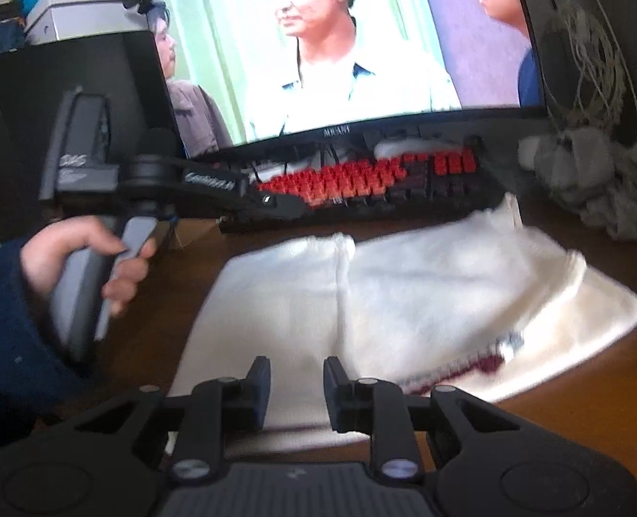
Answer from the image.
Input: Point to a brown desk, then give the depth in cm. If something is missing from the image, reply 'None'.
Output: (586, 412), 12.7 cm
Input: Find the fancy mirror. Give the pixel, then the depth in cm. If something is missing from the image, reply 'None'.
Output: None
